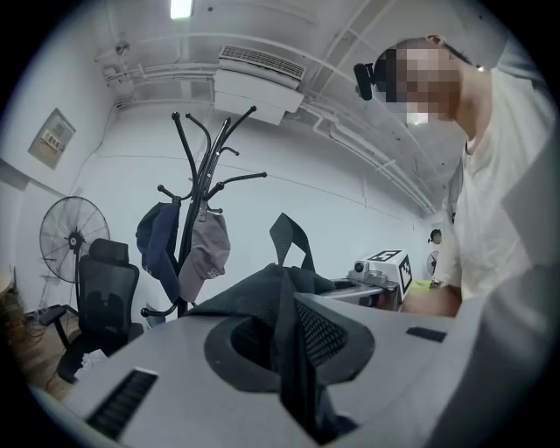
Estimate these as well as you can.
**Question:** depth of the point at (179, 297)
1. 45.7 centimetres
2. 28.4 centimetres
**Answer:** 2

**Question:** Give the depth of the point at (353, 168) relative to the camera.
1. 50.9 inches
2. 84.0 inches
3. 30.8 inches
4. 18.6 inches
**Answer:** 2

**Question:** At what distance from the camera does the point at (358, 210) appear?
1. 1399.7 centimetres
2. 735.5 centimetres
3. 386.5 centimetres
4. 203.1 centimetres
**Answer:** 4

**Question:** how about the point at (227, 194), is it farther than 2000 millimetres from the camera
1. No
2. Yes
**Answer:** 1

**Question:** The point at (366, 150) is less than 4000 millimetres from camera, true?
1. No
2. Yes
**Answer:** 2

